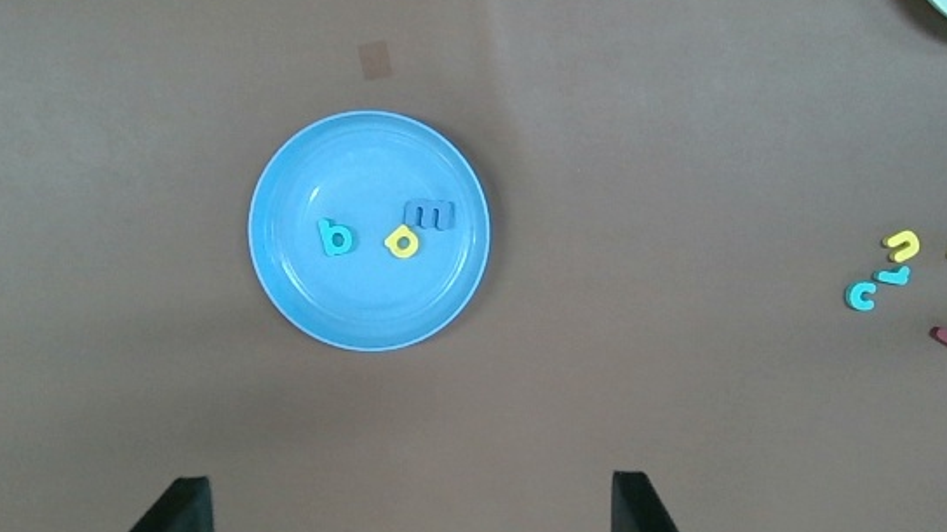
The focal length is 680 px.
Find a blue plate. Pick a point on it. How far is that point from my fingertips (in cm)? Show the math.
Where the fingertips would meet: at (415, 486), depth ≈ 16.4 cm
Blue plate: at (366, 284), depth ≈ 57.5 cm
Ahead = object depth - fingertip depth = 57.5 - 16.4 = 41.1 cm
Right of the fingertips ≈ -6.8 cm
Down from the fingertips ≈ -1.8 cm
Straight-line distance = √(ahead² + right² + down²) = √(41.1² + (-6.8)² + (-1.8)²) = 41.7 cm
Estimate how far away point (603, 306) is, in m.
0.580
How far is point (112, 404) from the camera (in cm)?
59.2
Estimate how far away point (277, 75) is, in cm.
56.5
